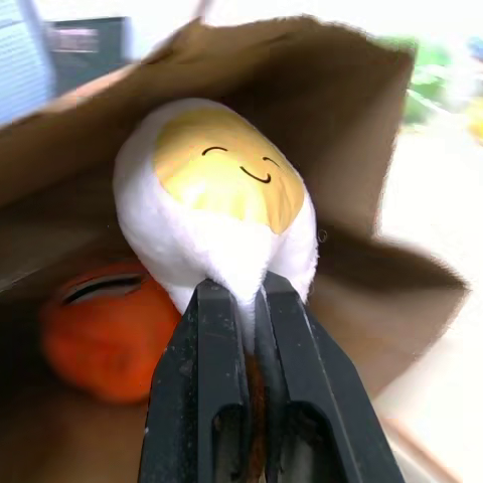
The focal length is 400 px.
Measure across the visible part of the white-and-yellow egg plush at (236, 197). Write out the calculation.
Physical size ≈ 5.0 cm
Opposite edges: (153, 276), (282, 155)
Apparent size = sqrt((282 - 153)^2 + (276 - 155)^2) = 177 px
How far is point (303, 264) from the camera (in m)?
0.112
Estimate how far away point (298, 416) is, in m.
0.060
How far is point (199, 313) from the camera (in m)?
0.075
